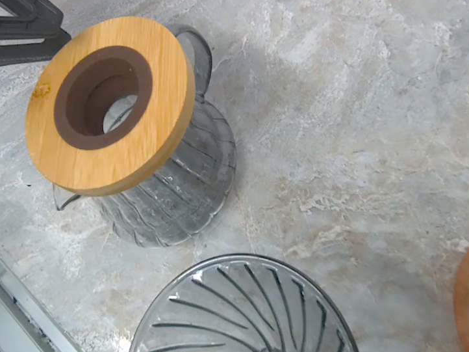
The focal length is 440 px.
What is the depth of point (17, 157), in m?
0.388
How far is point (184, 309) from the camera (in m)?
0.221
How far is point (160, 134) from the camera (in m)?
0.221
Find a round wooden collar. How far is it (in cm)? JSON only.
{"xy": [124, 60], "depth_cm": 24.5}
